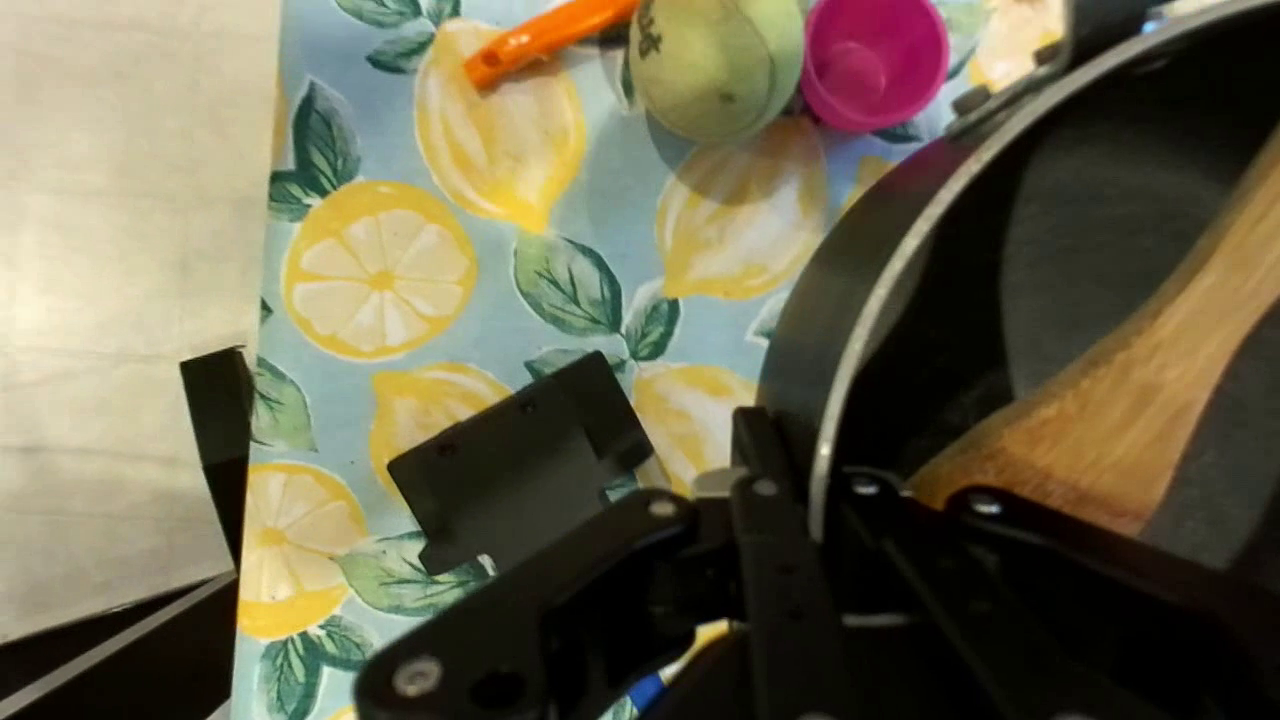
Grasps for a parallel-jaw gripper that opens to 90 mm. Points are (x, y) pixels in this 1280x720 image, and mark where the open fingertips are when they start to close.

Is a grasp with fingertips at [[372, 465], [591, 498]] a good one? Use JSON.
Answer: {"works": false, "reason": "finger_hits_object"}

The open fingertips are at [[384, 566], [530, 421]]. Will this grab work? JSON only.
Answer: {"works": false, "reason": "finger_hits_object"}

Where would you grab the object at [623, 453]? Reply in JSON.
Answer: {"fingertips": [[479, 384], [565, 536]]}

